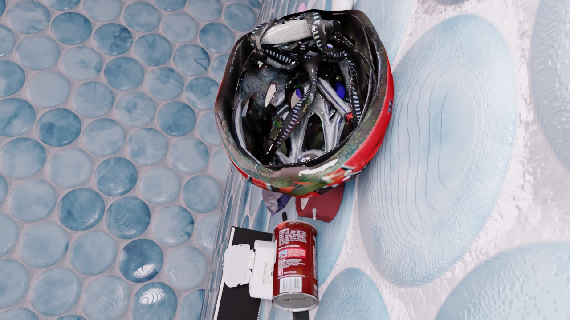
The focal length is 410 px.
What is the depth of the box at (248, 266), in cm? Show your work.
Edges: (257, 240), (257, 298)
Actual size ≈ 12.0 cm
Size in the image = 298 − 240 = 58 px
Distance = focal length × actual size / size in the image = 410 × 12.0 / 58 = 84.8 cm
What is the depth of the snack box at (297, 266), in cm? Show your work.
Edges: (294, 220), (294, 312)
Actual size ≈ 14.2 cm
Size in the image = 312 − 220 = 92 px
Distance = focal length × actual size / size in the image = 410 × 14.2 / 92 = 63.3 cm
